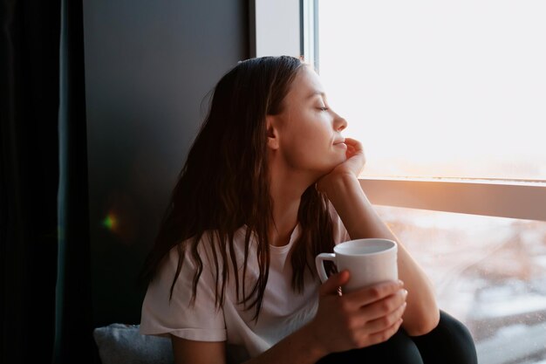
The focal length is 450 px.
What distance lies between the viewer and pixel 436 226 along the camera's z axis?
1249 millimetres

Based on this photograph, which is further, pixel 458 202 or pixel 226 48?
pixel 226 48

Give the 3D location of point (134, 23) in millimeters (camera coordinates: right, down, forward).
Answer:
(-389, -447, 1272)

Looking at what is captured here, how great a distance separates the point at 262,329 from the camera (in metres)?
0.99

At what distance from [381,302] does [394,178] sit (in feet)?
2.41

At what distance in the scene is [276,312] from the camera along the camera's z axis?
39.3 inches

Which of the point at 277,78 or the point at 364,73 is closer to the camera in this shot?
the point at 277,78

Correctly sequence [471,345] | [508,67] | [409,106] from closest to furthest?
[471,345], [508,67], [409,106]

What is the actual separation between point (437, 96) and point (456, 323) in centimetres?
62

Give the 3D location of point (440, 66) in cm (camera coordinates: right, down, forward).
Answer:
(45, -31, 122)

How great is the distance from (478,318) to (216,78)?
3.37 feet

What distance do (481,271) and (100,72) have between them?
1128mm

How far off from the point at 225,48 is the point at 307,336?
1.00 meters

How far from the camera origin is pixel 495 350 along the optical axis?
1161 mm

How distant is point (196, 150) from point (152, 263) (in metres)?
0.29

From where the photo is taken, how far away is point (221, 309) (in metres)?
0.92

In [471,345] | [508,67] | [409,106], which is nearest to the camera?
[471,345]

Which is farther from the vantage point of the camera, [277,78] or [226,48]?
[226,48]

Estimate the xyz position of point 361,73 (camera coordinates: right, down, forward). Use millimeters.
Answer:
(281, -344, 1437)

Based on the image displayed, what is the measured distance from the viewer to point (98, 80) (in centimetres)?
121

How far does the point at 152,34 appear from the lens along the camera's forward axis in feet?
4.29

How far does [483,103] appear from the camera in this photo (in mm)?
1136

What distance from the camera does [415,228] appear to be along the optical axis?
4.32 ft
